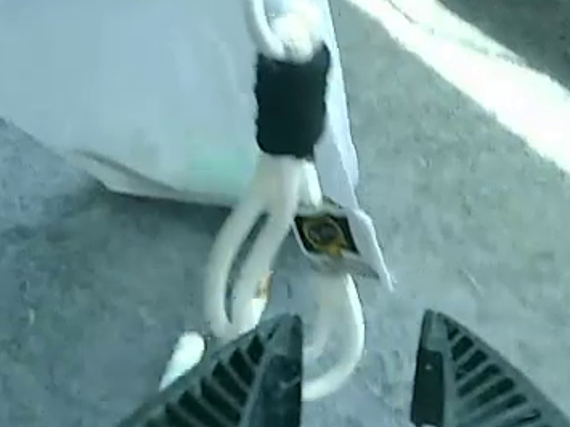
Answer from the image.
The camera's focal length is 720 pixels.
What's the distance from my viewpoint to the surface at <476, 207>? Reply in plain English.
From the viewpoint of this photo, the surface at <476, 207> is 13.6 in away.
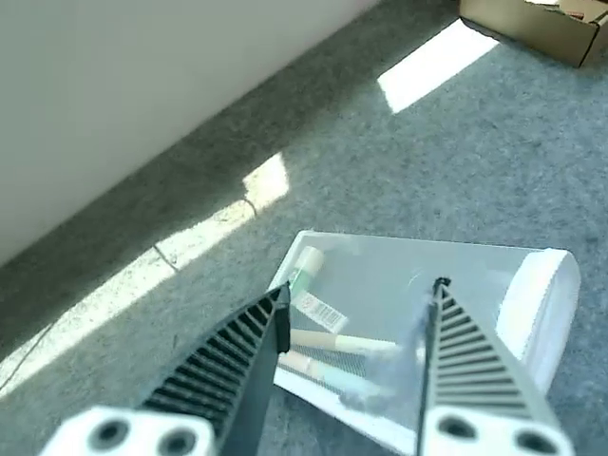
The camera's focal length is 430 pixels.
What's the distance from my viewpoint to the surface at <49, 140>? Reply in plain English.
From the viewpoint of this photo, the surface at <49, 140> is 15.5 in away.
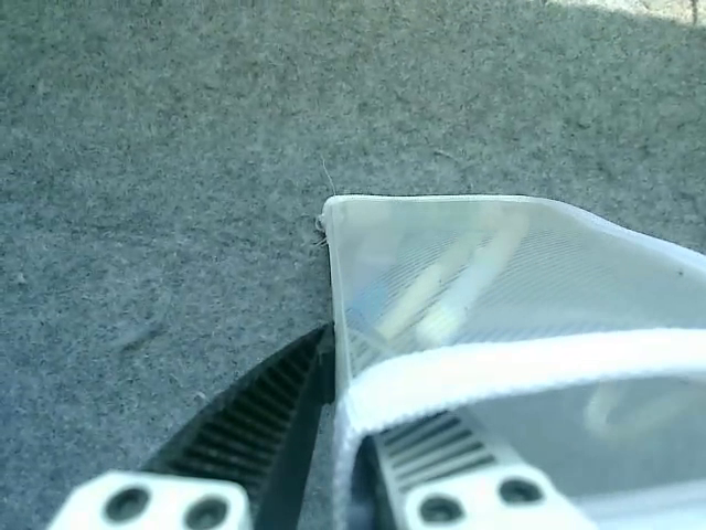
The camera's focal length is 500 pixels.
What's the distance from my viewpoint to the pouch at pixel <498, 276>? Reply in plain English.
From the viewpoint of this photo, the pouch at pixel <498, 276> is 10.1 in away.
